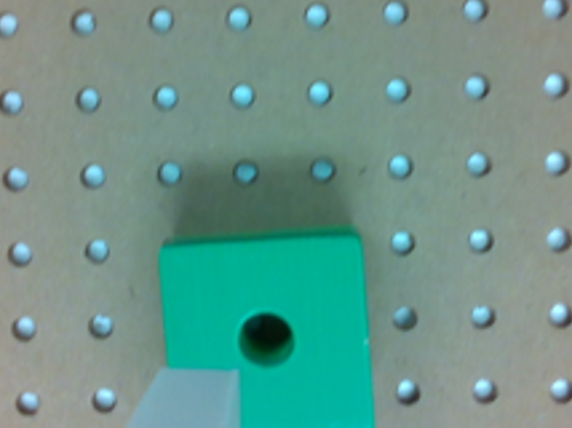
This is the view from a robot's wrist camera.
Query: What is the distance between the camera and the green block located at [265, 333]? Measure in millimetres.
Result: Roughly 265 millimetres.
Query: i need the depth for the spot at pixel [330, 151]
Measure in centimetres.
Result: 26.5 centimetres or so.
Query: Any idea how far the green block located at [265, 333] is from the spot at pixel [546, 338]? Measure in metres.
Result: Best guess: 0.092 metres.
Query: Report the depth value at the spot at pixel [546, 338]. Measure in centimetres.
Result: About 27.1 centimetres.
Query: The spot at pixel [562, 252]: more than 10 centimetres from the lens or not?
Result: yes
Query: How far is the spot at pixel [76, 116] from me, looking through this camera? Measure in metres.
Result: Around 0.266 metres.
